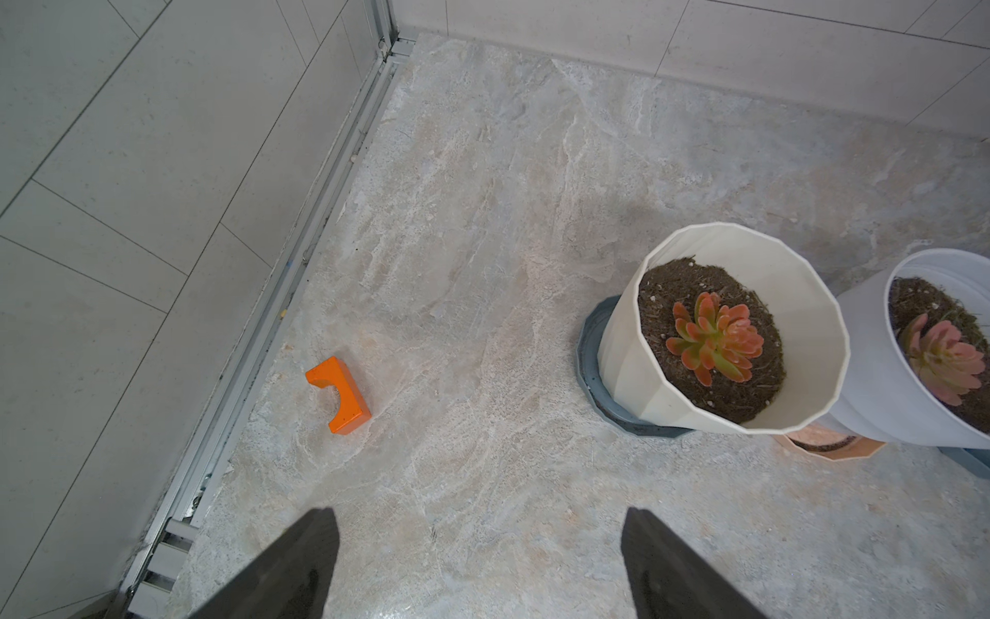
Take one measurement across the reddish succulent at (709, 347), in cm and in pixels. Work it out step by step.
Actual size: about 5.3 cm
Opposite edges: (698, 379), (726, 306)
Size in the image = sqrt((726 - 698)^2 + (379 - 306)^2) = 78 px
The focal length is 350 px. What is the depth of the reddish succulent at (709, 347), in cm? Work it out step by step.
Distance from the camera = focal length * actual size / size in the image = 350 * 5.3 / 78 = 23.8 cm
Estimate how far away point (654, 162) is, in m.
0.422
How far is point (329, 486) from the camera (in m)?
0.309
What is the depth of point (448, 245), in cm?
38.6
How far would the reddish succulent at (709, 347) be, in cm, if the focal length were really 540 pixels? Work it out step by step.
Distance from the camera = focal length * actual size / size in the image = 540 * 5.3 / 78 = 36.7 cm
